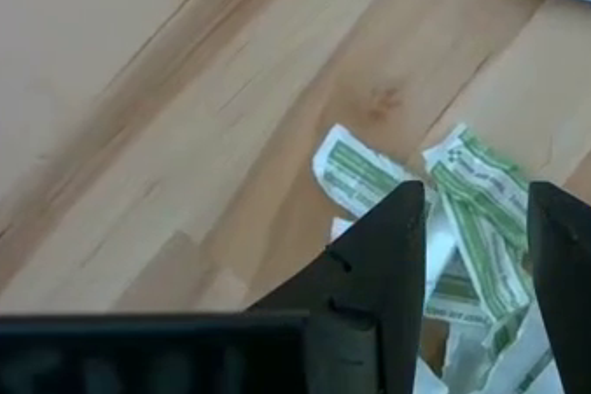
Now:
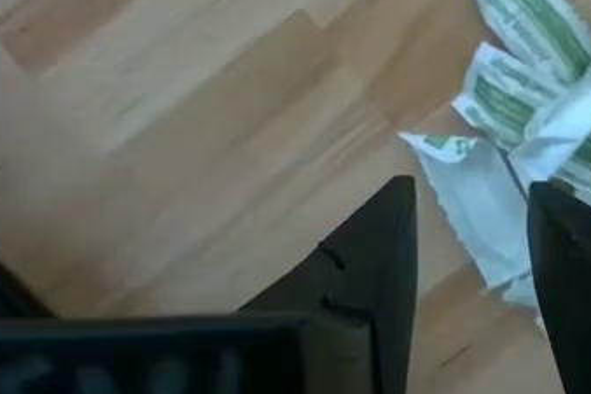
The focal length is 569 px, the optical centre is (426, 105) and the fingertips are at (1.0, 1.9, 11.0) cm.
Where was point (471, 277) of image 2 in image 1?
out of view
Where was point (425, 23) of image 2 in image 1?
[287, 215]
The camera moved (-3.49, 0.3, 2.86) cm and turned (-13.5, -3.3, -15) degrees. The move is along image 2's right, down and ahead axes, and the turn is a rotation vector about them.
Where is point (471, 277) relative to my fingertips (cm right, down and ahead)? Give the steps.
Same point in image 1: out of view, so can't triangulate
Depth ≈ 16.8 cm
Right of the camera = (x - centre x) · depth / focal length = (471 - 426) · 16.8 / 569 = 1.3 cm
Down from the camera = (y - centre y) · depth / focal length = (277 - 105) · 16.8 / 569 = 5.1 cm
From the fingertips = (right, down, depth) - fingertips = (1.3, 5.1, 16.8) - (1.0, 1.9, 11.0) = (0.3, 3.2, 5.8) cm
Is that point where the fingertips would close? no
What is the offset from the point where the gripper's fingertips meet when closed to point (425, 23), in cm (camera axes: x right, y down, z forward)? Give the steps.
Same point in image 1: (287, 215)
Lens distortion: small
Corrected for the turn = (287, 215) rotated by (13.5, 3.3, 15) degrees = (316, 46)
Parallax in x = 316 - 425 = -109 px
Pixels from centre = 316 - 426 = -110 px
Depth = (focal length · move right - pixels from centre · move ahead) / parallax = (569 · (-3.49) - (-110) · 2.86) / (-109) = (-1985.81 - (-314.6)) / (-109) = -1671.21 / (-109) = 15.3 cm
Right of the camera = (x - centre x) · depth / focal length = (425 - 426) · 15.3 / 569 = 0.0 cm
Down from the camera = (y - centre y) · depth / focal length = (23 - 105) · 15.3 / 569 = -2.2 cm
From the fingertips = (right, down, depth) - fingertips = (0.0, -2.2, 15.3) - (1.0, 1.9, 11.0) = (-1.0, -4.1, 4.3) cm
Is that point where the fingertips would close? no
